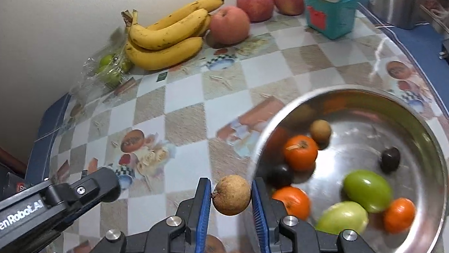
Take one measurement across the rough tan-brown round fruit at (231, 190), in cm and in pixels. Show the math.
Physical span ≈ 2.6 cm
Edge pixels: (231, 174), (231, 216)
Apparent span = 216 − 174 = 42 px
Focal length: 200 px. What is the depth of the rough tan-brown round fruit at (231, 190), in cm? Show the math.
Depth = focal length × physical span / apparent span = 200 × 2.6 / 42 = 12.4 cm
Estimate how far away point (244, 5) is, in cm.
32.2
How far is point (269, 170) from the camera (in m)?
0.196
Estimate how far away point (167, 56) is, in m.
0.334
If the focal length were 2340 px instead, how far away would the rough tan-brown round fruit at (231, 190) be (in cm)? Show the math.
Depth = focal length × physical span / apparent span = 2340 × 2.6 / 42 = 144.9 cm
